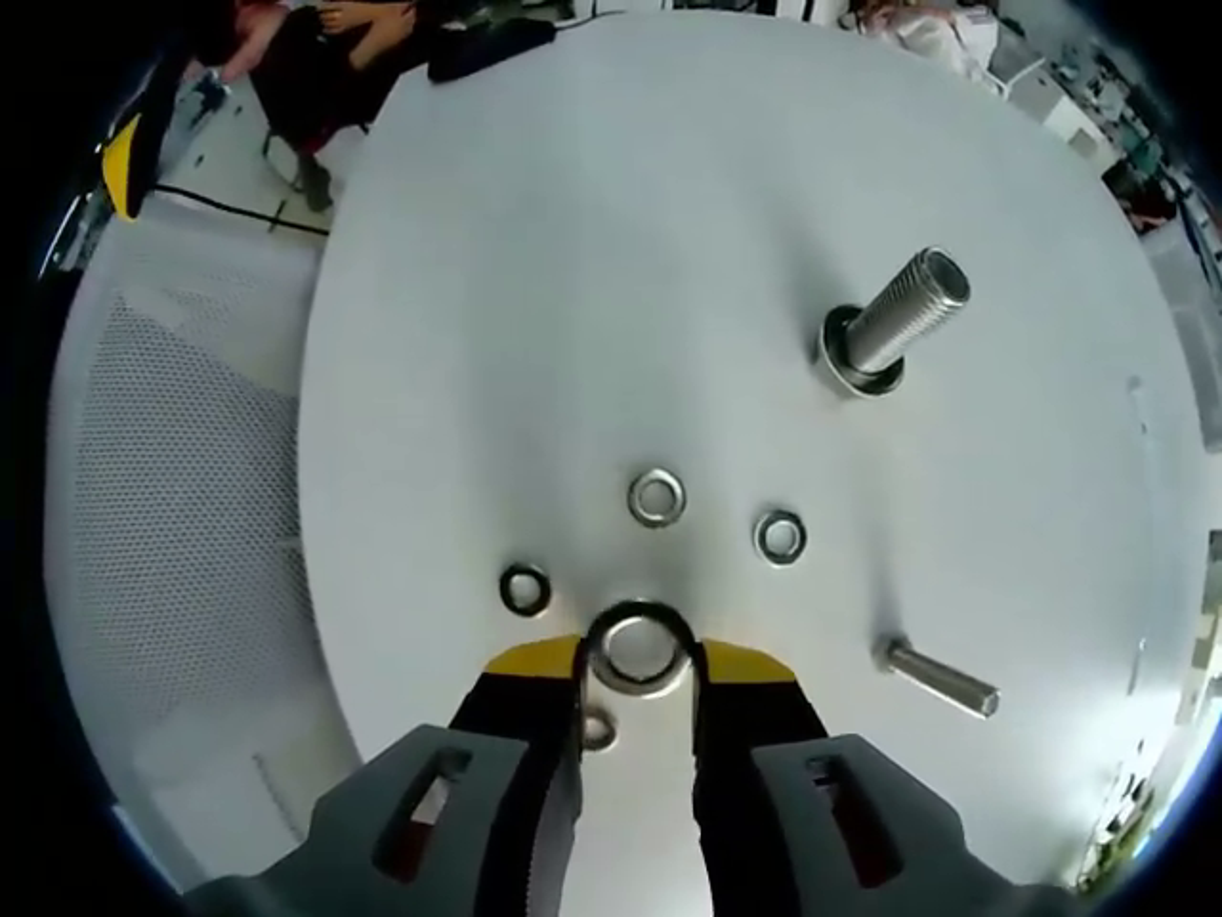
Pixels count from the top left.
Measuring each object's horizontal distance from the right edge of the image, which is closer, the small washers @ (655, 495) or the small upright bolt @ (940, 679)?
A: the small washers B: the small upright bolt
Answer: B
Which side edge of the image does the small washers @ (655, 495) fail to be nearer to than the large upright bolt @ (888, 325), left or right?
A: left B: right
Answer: B
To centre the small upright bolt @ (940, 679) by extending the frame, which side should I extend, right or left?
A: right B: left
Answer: A
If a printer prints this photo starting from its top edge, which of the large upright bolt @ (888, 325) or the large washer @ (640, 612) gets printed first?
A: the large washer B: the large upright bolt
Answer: B
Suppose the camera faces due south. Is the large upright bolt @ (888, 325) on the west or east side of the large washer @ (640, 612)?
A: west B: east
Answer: A
